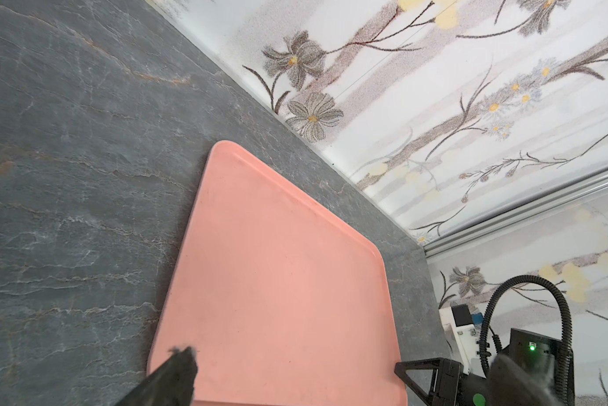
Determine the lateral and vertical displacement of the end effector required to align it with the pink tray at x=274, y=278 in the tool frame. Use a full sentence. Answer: In the gripper's own frame, pointing the fingers straight at the pink tray at x=274, y=278 calls for a shift of 7.5 centimetres left and 15.1 centimetres down.
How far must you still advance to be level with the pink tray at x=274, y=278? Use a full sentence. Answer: The forward offset of the pink tray at x=274, y=278 from the gripper's fingertips along the gripper's pointing direction is 21.3 centimetres.
